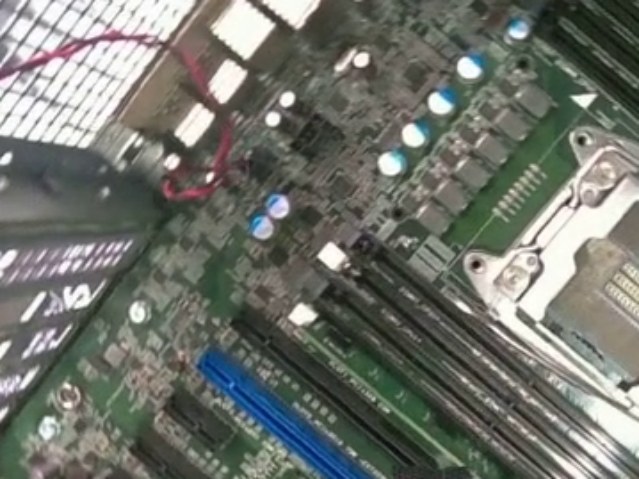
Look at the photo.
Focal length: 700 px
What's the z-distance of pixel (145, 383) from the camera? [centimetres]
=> Approximately 26.7 cm.
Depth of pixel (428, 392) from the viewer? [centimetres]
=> It's roughly 24.6 cm from the lens.
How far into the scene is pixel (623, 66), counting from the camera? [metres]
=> 0.228 m from the camera.
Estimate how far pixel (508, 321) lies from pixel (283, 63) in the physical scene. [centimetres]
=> Somewhere around 11.9 cm.
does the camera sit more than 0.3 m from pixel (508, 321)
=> No
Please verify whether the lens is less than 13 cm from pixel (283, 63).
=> No
